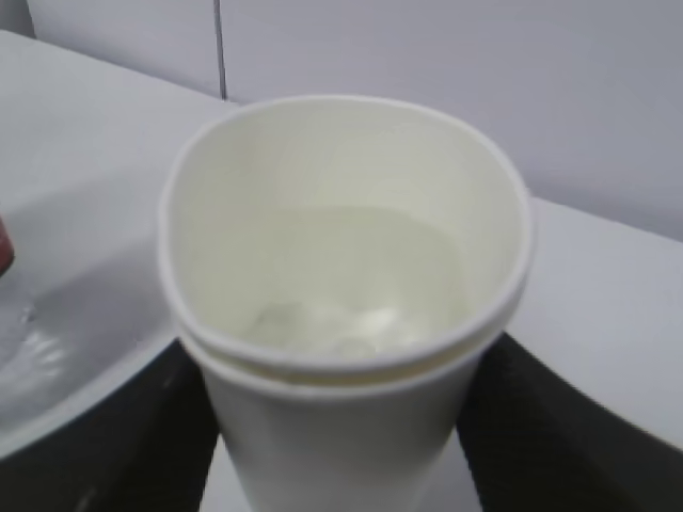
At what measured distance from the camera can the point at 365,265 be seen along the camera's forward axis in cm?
13.4

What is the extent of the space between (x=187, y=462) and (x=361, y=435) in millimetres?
34

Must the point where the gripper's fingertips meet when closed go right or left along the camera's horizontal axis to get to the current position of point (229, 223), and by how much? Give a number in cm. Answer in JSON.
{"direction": "left", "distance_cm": 2.3}

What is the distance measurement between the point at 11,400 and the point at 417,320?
0.165m

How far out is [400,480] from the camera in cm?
10.1

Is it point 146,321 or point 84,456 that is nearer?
point 84,456

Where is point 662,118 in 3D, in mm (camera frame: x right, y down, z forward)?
(182, -67, 302)

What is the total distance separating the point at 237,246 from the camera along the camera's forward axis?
11.7 centimetres

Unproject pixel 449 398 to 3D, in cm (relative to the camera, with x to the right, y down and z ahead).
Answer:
(1.8, 2.8, 9.0)

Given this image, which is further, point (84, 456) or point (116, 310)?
point (116, 310)

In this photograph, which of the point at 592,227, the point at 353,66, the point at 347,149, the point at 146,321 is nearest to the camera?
the point at 347,149

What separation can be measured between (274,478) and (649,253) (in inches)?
10.48

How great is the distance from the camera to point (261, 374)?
2.78 inches

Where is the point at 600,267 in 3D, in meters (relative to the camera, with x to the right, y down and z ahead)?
(0.135, 0.016, 0.278)

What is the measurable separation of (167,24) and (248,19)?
11.2 centimetres

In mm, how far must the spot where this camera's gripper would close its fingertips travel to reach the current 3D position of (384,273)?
23

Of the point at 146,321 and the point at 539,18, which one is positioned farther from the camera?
the point at 539,18

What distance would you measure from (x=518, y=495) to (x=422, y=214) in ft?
0.191

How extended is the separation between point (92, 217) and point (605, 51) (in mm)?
315

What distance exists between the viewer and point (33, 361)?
217 millimetres

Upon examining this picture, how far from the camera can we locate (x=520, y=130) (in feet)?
1.156

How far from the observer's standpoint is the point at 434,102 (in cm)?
37.9

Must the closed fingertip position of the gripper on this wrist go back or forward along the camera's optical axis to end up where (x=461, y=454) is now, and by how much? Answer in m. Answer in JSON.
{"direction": "forward", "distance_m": 0.063}

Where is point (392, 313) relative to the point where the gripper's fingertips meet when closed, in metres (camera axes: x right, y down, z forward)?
(0.014, -0.005, 0.017)

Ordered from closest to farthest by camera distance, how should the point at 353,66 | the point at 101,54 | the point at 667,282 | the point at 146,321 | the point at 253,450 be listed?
the point at 253,450, the point at 146,321, the point at 667,282, the point at 353,66, the point at 101,54

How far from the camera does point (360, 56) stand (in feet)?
1.295

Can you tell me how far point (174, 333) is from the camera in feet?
0.758
